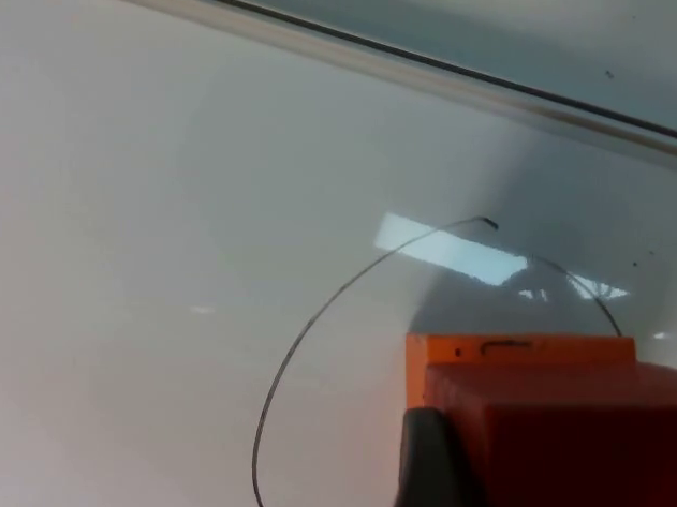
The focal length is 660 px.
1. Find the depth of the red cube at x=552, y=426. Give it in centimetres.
Estimated at 9.9 centimetres.
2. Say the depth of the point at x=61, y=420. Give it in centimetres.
It's about 22.1 centimetres away.
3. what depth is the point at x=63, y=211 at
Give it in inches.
Somewhere near 8.9 inches.
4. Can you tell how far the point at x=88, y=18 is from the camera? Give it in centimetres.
About 23.1 centimetres.
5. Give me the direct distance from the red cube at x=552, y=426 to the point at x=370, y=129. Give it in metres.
Roughly 0.143 metres in a straight line.
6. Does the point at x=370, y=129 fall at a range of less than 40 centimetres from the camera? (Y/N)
Y
